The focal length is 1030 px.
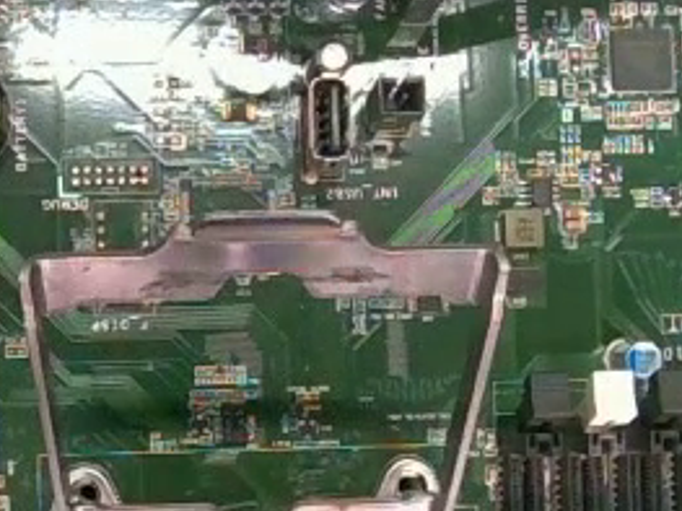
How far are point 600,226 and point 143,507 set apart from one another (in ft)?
0.311

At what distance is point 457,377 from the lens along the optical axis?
0.601 ft

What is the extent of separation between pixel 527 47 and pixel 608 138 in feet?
0.071

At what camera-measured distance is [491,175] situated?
18.9cm

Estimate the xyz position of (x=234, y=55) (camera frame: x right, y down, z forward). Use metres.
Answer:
(-0.019, -0.035, 0.186)

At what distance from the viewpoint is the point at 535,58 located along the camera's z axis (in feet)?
0.635

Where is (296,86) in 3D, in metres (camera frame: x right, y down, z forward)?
(-0.008, -0.030, 0.187)

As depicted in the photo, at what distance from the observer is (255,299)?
7.09 inches

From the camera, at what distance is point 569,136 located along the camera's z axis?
0.630 feet

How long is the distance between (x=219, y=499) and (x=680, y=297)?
0.090 m

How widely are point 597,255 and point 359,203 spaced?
44 mm

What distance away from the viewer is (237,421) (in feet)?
0.580

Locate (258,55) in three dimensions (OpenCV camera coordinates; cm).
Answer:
(-1.5, -3.5, 18.6)

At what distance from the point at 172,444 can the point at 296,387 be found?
0.024 m

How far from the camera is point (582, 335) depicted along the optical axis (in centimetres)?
18.7

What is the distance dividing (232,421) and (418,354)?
3.5 centimetres

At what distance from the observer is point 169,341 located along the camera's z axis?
6.97 inches

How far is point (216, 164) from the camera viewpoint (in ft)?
0.599
